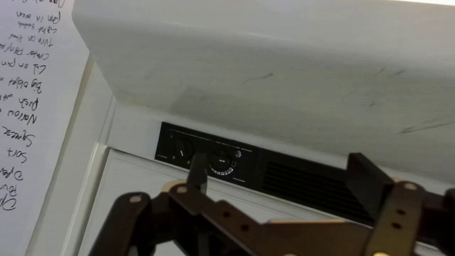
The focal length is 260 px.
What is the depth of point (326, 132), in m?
0.244
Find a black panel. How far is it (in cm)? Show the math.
Pixel: (254, 160)
Endpoints: (261, 192), (274, 151)
Span in the image = √((274 - 261)² + (192 - 151)²) = 43 px
Physical span ≈ 5.0 cm
Depth = focal length · physical span / span in the image = 260 · 5.0 / 43 = 30.2 cm
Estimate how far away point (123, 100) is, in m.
0.347
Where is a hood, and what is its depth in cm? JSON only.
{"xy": [267, 78], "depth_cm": 20.0}
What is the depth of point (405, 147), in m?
0.223
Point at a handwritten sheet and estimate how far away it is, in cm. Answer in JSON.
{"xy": [21, 106], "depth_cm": 41.2}
